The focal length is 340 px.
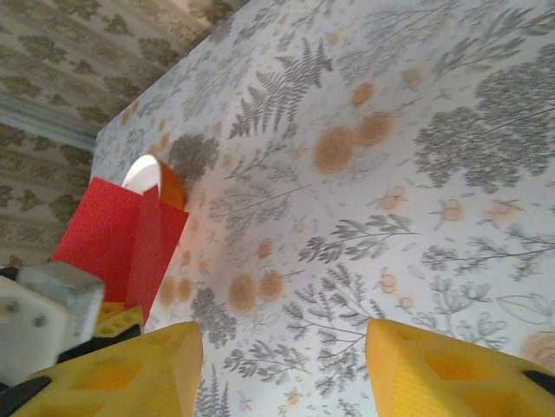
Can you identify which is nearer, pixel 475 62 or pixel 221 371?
pixel 475 62

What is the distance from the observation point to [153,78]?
65.4cm

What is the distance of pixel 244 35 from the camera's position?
0.456m

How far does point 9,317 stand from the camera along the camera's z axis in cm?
18.2

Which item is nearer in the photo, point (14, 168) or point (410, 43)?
point (410, 43)

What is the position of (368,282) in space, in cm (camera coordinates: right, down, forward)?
(7.0, 5.8, 26.5)

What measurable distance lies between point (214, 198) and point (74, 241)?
0.164m

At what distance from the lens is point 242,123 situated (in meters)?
0.417

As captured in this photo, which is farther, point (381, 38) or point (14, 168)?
point (14, 168)

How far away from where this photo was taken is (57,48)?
22.72 inches

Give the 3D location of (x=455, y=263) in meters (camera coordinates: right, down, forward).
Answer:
(0.118, 0.037, 0.226)

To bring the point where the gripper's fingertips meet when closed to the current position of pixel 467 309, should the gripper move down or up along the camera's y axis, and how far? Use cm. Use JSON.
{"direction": "down", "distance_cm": 2.9}

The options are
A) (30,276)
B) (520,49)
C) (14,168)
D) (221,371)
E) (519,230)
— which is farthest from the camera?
(14,168)

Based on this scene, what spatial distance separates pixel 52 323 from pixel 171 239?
0.162 metres

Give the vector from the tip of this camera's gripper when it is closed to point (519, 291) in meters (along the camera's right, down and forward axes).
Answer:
(0.142, 0.014, 0.106)

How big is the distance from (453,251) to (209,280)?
266 millimetres

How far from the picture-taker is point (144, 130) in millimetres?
608

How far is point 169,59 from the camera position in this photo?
605mm

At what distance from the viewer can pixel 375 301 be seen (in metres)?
0.258

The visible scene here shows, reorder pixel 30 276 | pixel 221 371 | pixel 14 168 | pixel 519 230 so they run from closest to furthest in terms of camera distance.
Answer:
pixel 30 276
pixel 519 230
pixel 221 371
pixel 14 168

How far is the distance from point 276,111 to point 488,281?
0.265 metres

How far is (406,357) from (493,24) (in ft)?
0.888

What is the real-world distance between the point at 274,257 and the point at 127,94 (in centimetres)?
55.3

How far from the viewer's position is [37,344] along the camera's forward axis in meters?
0.178

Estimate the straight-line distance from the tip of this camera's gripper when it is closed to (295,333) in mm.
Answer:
220

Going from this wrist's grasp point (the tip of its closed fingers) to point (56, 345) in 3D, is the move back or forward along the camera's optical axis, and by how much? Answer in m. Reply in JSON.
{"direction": "forward", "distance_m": 0.088}

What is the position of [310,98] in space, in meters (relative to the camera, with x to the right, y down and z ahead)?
(0.032, -0.113, 0.348)
